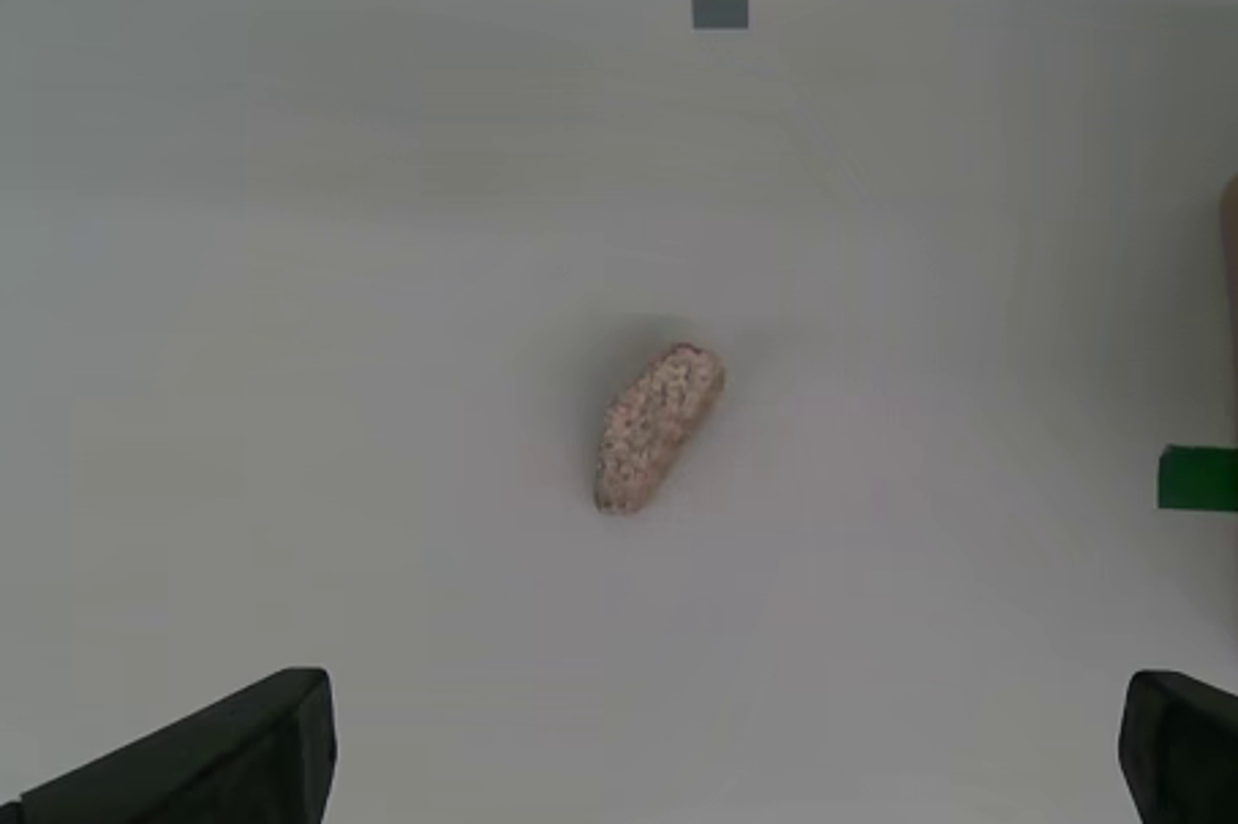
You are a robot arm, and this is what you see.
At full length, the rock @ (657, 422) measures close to 0.066 metres.
